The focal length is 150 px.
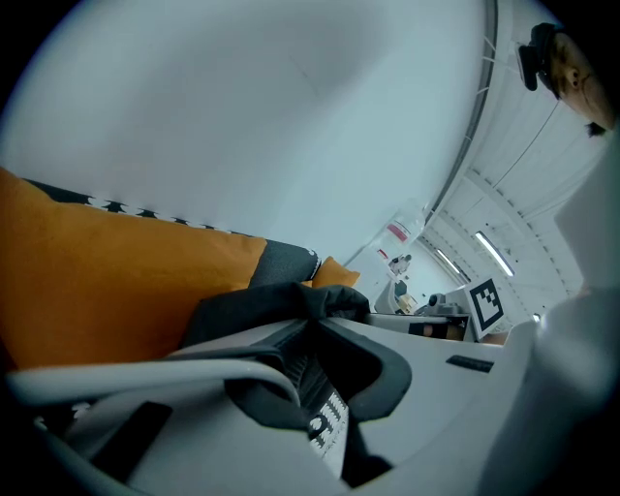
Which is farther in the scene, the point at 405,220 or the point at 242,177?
the point at 405,220

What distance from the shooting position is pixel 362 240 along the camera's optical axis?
3.553 feet

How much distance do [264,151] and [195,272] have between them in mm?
256

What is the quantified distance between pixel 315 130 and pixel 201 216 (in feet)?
1.048

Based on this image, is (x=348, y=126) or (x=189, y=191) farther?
(x=348, y=126)

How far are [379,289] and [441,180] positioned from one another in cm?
193.0

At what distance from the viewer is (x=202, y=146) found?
183 millimetres

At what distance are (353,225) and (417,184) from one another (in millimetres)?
793

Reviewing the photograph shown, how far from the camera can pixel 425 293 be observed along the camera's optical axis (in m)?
4.199

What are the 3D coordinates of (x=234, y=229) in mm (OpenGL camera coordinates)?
(-194, 46, -347)

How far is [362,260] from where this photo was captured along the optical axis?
113.9 cm

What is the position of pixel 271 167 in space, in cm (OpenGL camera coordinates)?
(-8.7, 17.8, -29.5)

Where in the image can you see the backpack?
(263, 302)

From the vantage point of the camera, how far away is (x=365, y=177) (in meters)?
0.536

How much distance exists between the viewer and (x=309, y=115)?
0.250 metres

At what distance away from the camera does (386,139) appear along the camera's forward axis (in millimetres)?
436

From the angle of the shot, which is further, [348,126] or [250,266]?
[348,126]

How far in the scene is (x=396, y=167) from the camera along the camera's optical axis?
0.619 m
